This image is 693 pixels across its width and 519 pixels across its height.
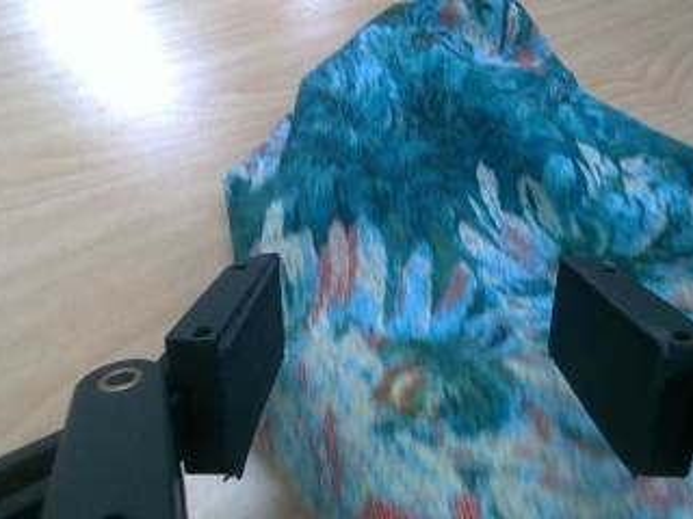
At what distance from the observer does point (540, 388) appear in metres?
0.11

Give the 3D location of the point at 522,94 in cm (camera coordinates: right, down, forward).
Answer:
(6.7, -6.3, 17.3)

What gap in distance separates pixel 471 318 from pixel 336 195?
0.06 m

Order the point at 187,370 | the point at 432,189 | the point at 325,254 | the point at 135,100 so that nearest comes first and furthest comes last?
1. the point at 187,370
2. the point at 325,254
3. the point at 432,189
4. the point at 135,100

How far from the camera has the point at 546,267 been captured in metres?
0.16

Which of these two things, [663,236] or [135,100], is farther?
[135,100]

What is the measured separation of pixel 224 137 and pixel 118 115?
0.171 feet

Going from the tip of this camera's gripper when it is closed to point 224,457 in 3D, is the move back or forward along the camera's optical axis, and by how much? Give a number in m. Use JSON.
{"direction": "back", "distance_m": 0.038}

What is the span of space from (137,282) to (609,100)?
267 mm

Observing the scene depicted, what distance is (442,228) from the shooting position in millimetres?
154

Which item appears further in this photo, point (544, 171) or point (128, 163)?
point (128, 163)

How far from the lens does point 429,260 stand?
147mm

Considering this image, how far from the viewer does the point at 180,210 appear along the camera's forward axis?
19.6 centimetres

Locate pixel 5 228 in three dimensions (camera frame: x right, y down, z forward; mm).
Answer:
(-129, -12, 186)

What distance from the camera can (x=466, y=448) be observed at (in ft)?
0.33

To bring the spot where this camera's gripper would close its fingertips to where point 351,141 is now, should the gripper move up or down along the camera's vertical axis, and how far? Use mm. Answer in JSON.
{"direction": "up", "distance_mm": 46}

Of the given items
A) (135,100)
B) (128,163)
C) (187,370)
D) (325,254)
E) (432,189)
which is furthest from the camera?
(135,100)

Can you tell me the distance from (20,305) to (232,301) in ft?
0.41

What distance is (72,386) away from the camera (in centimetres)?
15.1

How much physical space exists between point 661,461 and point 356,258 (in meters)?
0.09

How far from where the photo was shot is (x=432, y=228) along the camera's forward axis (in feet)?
0.50

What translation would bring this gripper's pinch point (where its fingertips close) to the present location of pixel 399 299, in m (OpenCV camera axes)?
(-0.002, 0.004, 0.023)

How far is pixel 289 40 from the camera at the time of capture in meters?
0.28

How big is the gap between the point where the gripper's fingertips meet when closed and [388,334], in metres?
0.02

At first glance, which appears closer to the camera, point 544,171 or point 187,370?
point 187,370

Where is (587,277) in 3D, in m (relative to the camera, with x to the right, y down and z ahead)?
(0.041, 0.003, 0.076)

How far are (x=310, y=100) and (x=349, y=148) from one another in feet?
0.08
